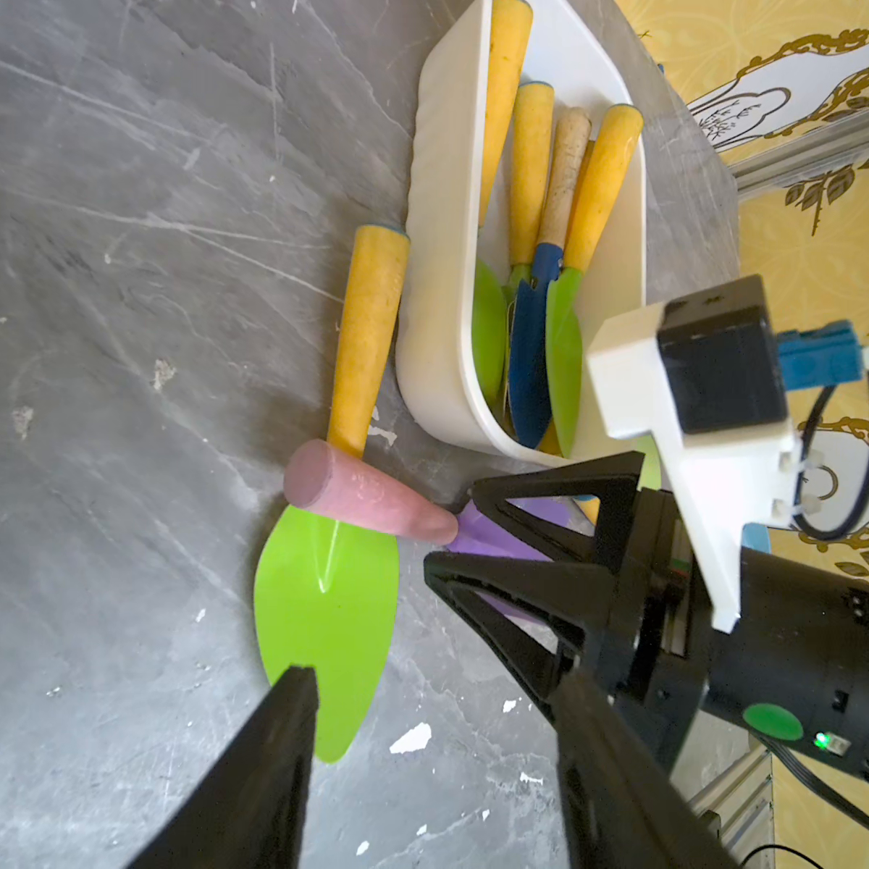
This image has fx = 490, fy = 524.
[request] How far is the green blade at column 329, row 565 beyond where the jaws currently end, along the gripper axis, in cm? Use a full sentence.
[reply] The forward offset of the green blade at column 329, row 565 from the gripper's fingertips along the gripper's axis is 10.7 centimeters.
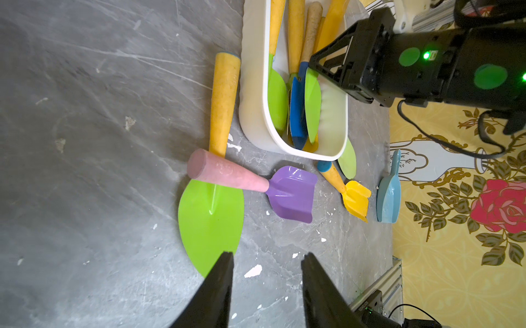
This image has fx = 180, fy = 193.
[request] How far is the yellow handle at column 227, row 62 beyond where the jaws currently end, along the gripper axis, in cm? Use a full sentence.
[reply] The forward offset of the yellow handle at column 227, row 62 from the gripper's fingertips along the gripper's axis is 13.5 centimeters.
